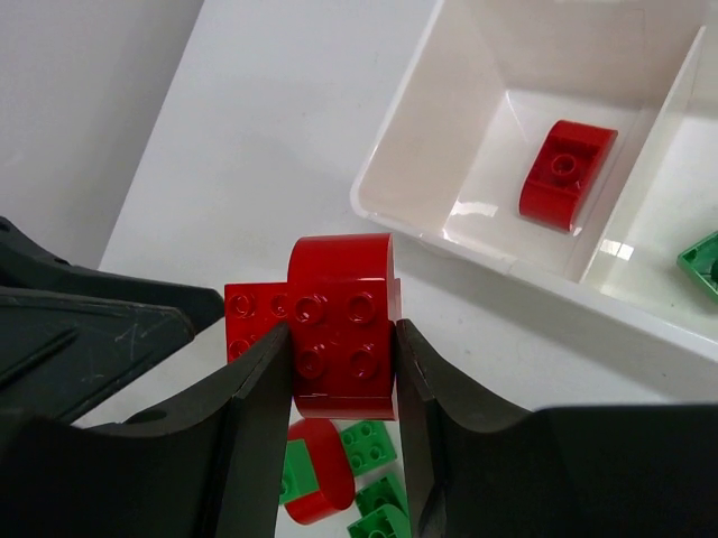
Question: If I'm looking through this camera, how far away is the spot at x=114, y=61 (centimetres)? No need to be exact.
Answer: 56 centimeters

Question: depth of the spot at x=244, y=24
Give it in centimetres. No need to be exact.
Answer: 49 centimeters

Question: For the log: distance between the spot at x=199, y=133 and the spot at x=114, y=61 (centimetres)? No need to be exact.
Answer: 19 centimeters

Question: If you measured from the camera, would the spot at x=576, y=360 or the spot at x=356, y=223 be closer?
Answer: The spot at x=576, y=360

